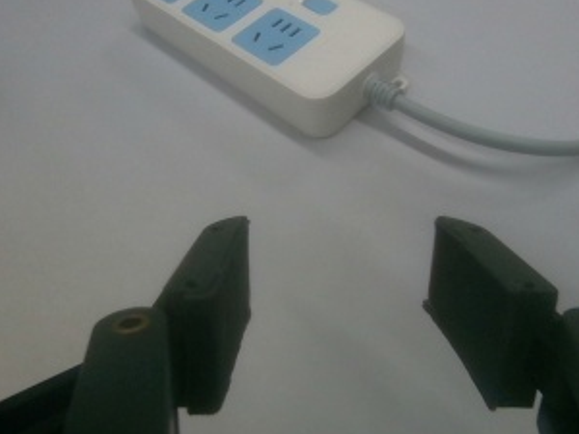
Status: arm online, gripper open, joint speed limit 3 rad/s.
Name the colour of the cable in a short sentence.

The cable is grey.

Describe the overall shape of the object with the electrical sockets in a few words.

Long rectangular box with rounded corners

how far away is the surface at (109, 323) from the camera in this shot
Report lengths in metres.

~0.069 meters.

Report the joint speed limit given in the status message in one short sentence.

The joint speed limit is 3 rad/s.

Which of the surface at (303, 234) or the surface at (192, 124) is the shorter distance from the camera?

The surface at (303, 234).

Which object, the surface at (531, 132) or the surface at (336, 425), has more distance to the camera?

The surface at (531, 132).

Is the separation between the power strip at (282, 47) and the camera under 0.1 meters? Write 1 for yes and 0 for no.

0

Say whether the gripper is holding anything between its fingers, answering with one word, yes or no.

No

